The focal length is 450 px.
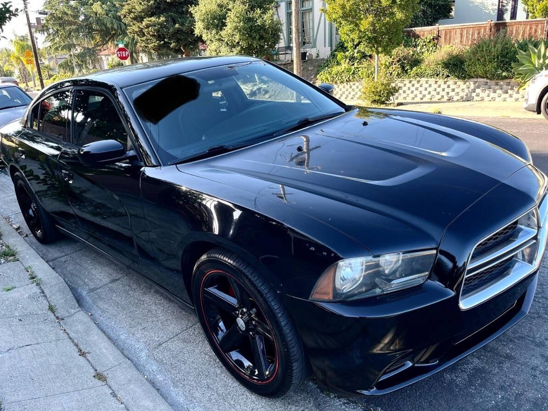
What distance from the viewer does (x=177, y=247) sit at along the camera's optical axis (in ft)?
8.37

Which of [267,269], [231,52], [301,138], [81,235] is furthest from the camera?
[231,52]

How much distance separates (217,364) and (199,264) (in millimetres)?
723

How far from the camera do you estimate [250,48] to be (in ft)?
63.0

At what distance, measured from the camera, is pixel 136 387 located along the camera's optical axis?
8.22 ft

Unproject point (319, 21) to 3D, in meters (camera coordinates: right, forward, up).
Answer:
(2.39, 23.65, 9.67)

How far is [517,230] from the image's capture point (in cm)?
214

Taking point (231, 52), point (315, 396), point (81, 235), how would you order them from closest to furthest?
point (315, 396) → point (81, 235) → point (231, 52)

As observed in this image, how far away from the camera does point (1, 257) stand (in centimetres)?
435

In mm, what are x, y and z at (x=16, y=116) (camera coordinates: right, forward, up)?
(-5230, 9085, 1800)

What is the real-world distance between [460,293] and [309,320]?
63cm

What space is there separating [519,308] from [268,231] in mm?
1371

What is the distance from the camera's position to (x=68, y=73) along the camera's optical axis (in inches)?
1600

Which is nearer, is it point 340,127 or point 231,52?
point 340,127

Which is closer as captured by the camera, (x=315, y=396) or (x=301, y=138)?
(x=315, y=396)

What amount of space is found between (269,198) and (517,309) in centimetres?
138

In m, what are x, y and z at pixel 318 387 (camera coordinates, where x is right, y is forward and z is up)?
(0.24, 2.46, -0.99)

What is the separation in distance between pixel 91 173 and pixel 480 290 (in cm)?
260

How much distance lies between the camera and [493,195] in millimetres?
2075

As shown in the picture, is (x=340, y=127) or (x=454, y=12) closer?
(x=340, y=127)

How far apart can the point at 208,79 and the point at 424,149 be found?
5.43 ft

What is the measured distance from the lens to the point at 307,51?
80.5 ft

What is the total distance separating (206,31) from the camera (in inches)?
799
